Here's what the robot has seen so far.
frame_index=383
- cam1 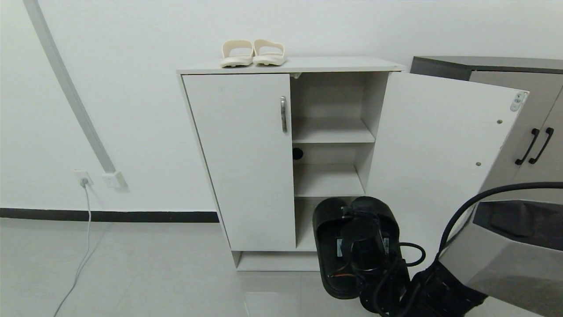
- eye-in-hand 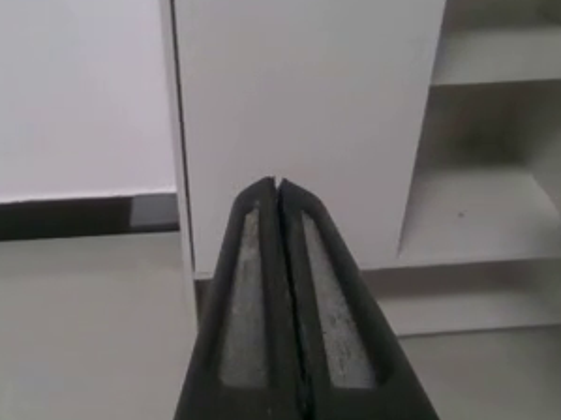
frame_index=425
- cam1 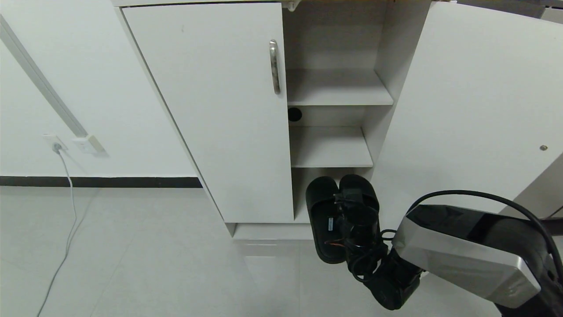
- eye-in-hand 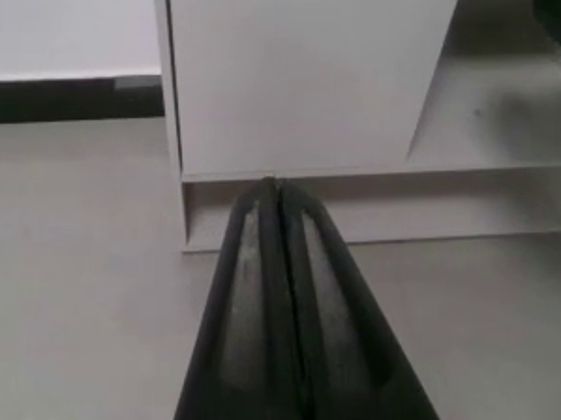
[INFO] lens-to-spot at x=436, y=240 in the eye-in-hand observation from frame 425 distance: 68.1 cm.
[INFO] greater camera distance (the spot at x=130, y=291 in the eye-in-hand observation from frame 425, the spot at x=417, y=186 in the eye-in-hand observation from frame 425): The spot at x=417, y=186 in the eye-in-hand observation from frame 425.
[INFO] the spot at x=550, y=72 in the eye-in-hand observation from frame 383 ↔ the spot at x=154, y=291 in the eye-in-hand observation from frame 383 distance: 48.5 cm.
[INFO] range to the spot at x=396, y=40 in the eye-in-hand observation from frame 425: 46.6 cm.
